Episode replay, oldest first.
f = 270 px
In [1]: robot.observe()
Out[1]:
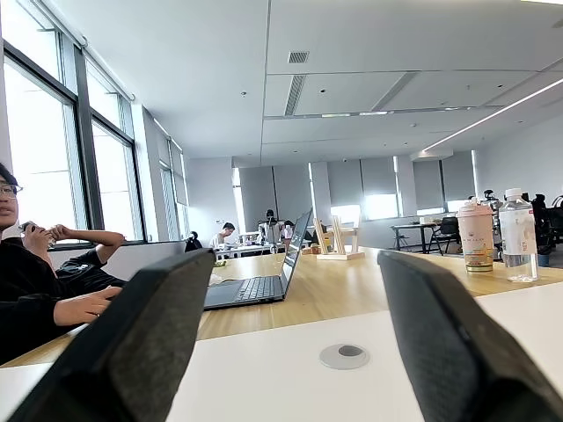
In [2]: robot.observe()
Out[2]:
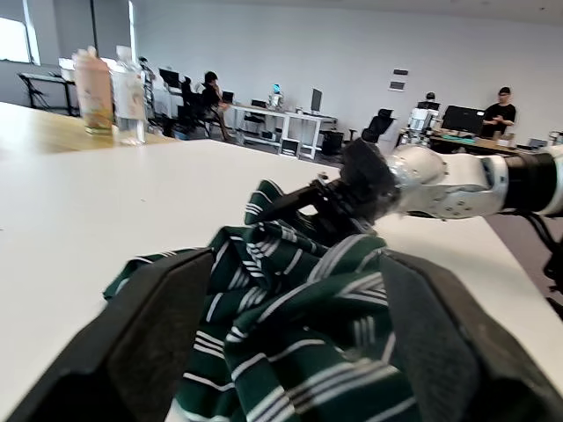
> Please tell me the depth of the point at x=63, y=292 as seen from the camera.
The distance from the camera to the point at x=63, y=292 is 18.0 centimetres.
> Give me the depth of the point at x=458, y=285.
The image puts the point at x=458, y=285 at a depth of 6.6 centimetres.
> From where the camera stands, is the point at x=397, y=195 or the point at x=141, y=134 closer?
Between the point at x=397, y=195 and the point at x=141, y=134, the one that comes first in depth is the point at x=397, y=195.
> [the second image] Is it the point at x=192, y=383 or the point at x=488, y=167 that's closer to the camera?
Between the point at x=192, y=383 and the point at x=488, y=167, the one more in the foreground is the point at x=192, y=383.
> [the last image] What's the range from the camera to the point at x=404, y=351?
The depth of the point at x=404, y=351 is 8.0 centimetres.
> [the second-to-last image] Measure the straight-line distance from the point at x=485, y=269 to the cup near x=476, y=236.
The distance separating the point at x=485, y=269 and the cup near x=476, y=236 is roughly 8.0 centimetres.
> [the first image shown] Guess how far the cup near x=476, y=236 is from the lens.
The camera is separated from the cup near x=476, y=236 by 65.6 centimetres.
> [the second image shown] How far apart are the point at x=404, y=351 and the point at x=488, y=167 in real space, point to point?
The Euclidean distance from the point at x=404, y=351 to the point at x=488, y=167 measures 29.0 centimetres.
